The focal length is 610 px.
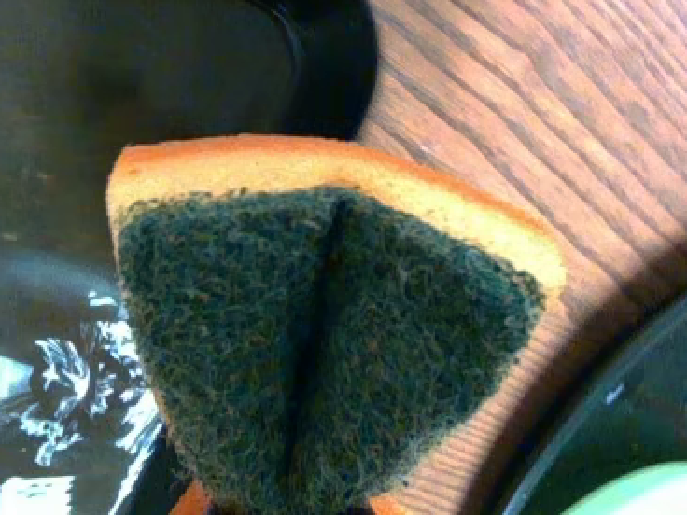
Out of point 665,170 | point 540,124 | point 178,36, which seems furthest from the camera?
point 665,170

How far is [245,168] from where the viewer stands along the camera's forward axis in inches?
2.57

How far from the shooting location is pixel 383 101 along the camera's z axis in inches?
7.48

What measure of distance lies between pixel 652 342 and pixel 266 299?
0.734ft

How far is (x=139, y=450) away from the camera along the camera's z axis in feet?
0.603

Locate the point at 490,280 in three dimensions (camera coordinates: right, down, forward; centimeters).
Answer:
(1.5, 0.3, 6.6)

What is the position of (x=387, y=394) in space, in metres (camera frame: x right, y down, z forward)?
(0.005, 0.016, 0.070)

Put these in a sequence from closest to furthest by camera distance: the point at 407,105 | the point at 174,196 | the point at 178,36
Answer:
the point at 174,196
the point at 178,36
the point at 407,105

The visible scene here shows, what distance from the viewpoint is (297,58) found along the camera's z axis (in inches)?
6.71

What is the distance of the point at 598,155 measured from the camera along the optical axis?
22.8 cm

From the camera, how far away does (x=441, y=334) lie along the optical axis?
68 mm

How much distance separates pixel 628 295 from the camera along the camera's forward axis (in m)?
0.252

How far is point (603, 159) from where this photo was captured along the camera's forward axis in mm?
230

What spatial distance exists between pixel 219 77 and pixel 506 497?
18.3cm

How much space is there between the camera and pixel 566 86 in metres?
0.215

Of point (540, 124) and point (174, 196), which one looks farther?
point (540, 124)

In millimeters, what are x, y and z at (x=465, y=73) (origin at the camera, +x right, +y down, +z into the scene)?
(38, -59, 199)

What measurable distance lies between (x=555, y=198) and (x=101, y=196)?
0.156 metres

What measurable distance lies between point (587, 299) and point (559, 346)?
0.069 ft

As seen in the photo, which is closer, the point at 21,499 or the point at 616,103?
the point at 21,499

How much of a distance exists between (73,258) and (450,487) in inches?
6.62

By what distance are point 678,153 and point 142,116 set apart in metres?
0.200

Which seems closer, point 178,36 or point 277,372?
point 277,372
